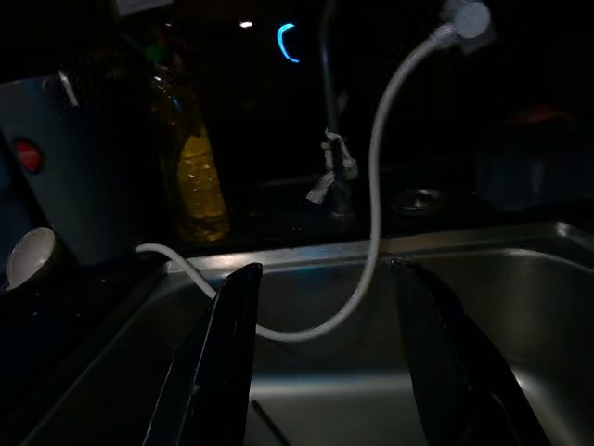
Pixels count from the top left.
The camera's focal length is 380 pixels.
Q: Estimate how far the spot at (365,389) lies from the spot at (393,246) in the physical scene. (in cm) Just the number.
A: 20.8
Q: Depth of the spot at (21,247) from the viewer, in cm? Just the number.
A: 49.1
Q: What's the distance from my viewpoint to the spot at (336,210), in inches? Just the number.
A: 20.5
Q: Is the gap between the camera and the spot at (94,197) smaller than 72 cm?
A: Yes.
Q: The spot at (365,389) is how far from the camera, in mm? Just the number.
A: 516
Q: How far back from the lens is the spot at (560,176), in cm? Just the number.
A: 45.4
